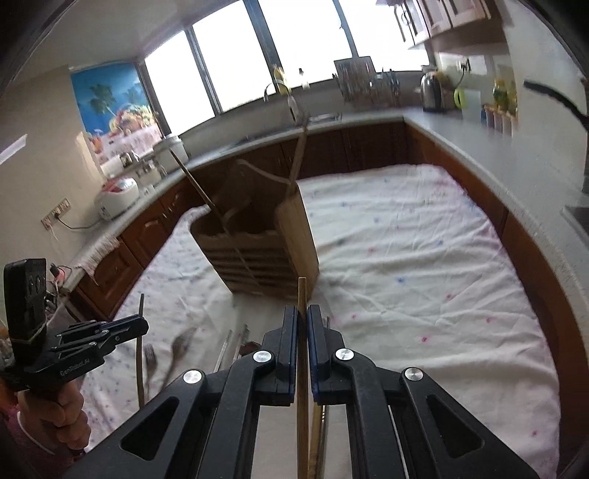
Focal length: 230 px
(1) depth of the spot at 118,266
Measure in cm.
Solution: 88.6
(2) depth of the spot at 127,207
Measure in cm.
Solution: 113.8
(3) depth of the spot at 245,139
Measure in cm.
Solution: 156.9
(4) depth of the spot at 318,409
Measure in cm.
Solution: 19.0
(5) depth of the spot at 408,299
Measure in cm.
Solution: 25.9
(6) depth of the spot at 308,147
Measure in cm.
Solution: 119.6
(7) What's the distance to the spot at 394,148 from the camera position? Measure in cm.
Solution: 109.3
